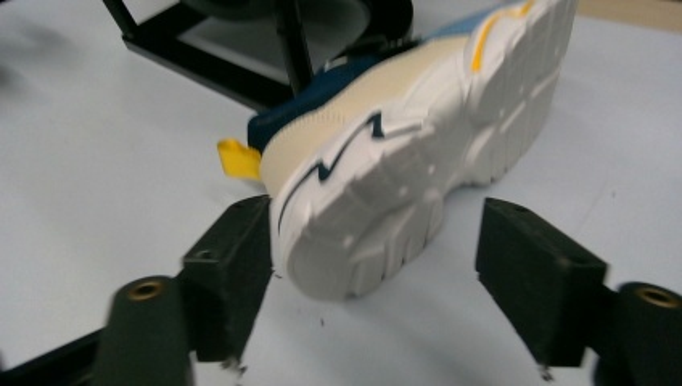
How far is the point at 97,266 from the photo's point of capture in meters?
0.211

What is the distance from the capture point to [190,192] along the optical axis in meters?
0.237

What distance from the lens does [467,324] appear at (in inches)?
6.56

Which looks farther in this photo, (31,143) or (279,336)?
(31,143)

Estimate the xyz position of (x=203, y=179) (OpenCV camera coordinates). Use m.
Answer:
(-0.095, -0.009, 0.242)

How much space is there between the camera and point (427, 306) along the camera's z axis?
0.569 ft

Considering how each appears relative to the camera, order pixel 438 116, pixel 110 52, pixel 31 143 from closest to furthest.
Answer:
1. pixel 438 116
2. pixel 31 143
3. pixel 110 52

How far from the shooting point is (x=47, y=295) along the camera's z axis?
0.666 ft

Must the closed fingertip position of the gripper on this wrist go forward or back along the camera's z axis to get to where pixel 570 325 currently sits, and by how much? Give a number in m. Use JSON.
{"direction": "back", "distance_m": 0.043}

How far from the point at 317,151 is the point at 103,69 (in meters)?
0.327

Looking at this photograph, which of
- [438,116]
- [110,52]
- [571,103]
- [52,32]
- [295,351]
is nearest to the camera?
[438,116]

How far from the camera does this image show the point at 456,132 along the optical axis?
0.156 meters

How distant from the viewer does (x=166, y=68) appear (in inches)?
13.12

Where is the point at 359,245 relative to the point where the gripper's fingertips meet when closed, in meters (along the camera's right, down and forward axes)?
(0.000, 0.017, 0.043)

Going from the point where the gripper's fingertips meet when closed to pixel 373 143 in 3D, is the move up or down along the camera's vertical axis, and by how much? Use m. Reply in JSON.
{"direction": "up", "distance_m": 0.025}

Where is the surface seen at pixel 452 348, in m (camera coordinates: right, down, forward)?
(0.052, 0.072, 0.161)

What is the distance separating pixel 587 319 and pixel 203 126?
27.2 cm

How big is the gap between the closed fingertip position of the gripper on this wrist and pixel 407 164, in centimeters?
3.8

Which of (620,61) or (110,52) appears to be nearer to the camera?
(620,61)

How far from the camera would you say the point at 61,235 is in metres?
0.228

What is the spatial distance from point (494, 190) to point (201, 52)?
279 millimetres

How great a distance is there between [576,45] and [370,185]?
26.5 cm

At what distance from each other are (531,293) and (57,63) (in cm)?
47.9

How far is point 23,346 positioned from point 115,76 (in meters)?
0.253

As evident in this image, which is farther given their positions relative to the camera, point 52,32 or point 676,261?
point 52,32

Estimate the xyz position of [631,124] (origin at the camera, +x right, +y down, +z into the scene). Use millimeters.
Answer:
(193, -45, 230)

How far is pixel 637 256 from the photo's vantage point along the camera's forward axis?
0.177m
